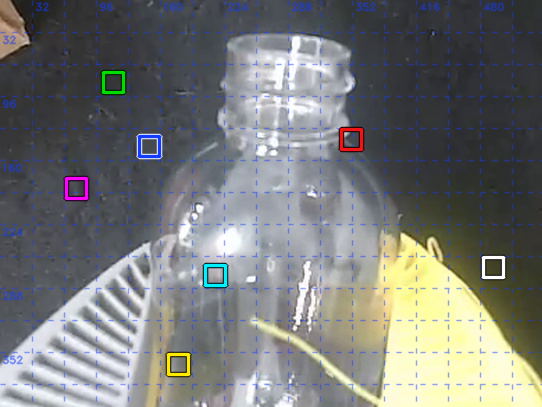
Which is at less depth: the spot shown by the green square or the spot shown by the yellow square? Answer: The spot shown by the yellow square.
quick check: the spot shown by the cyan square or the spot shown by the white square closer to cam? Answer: The spot shown by the cyan square.
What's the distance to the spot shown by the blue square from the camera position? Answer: 16.6 cm.
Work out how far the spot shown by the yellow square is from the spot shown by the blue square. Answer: 7.4 cm.
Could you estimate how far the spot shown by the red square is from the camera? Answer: 16.5 cm.
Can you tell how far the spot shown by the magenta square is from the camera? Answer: 16.6 cm.
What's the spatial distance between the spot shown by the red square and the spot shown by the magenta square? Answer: 7.3 cm.
